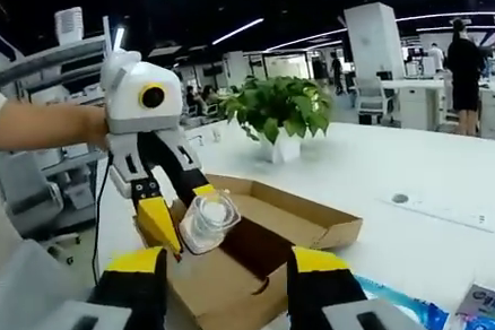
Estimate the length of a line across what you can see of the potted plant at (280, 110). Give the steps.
Actual size ≈ 27.4 cm
Edge pixels: (253, 138), (310, 81)
Size in pixels = √((310 - 253)² + (138 - 81)²) = 81 px
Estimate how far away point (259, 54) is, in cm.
592.2
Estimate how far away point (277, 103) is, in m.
0.711
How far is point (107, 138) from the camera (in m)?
0.213
